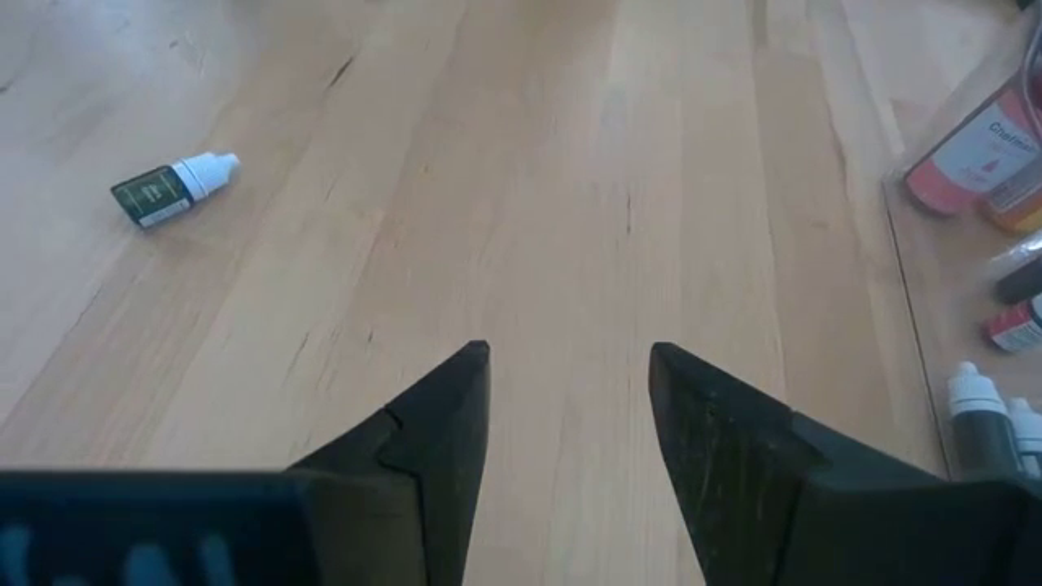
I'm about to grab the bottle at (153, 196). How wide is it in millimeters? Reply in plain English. Around 17 millimeters across.
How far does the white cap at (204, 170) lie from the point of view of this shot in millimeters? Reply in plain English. The camera is 220 millimeters from the white cap at (204, 170).
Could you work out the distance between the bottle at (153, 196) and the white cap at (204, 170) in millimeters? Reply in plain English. roughly 22 millimeters
